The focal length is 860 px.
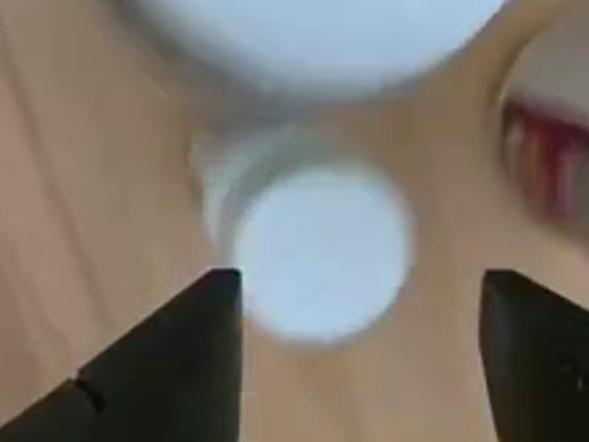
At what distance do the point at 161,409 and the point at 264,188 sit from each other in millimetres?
87

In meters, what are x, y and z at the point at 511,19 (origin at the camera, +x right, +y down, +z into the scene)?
(0.058, -0.054, 0.224)

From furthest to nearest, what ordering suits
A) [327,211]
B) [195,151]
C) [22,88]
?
[22,88] → [195,151] → [327,211]

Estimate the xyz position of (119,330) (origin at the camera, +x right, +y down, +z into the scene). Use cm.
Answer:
(-5.5, 3.4, 26.9)

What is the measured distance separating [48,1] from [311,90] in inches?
6.44

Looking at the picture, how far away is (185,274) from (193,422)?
15.1 centimetres

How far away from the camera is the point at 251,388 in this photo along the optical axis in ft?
0.787

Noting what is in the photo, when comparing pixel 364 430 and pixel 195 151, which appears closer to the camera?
pixel 195 151

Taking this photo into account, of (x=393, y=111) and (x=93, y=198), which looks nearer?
(x=393, y=111)

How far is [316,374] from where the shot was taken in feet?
0.797

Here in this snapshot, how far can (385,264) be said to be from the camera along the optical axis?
6.22 inches

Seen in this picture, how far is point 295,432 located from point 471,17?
0.173 m

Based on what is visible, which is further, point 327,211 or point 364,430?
point 364,430

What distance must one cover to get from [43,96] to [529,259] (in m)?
0.148

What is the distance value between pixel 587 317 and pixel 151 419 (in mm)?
48

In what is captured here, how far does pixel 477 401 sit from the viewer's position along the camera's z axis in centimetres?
25.8

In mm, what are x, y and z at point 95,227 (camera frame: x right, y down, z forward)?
(-60, 2, 258)

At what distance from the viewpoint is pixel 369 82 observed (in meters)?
0.097

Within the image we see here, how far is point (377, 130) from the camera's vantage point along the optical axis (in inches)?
8.87

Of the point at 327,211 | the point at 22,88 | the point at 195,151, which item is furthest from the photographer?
the point at 22,88

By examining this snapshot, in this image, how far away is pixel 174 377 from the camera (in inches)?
2.97

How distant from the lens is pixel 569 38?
0.212 metres

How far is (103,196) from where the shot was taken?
0.255 m
